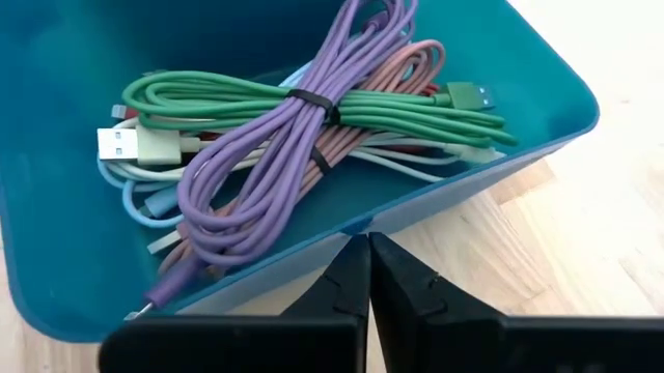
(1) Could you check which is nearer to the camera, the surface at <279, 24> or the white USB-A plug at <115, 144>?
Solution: white USB-A plug at <115, 144>
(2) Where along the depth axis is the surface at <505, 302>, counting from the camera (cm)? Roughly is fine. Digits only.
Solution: 17
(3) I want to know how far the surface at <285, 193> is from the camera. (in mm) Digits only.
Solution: 127
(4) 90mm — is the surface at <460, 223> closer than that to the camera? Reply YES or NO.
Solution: NO
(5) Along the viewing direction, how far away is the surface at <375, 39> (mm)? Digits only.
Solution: 158
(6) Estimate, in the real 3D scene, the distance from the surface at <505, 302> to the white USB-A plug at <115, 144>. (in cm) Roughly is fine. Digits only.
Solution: 19
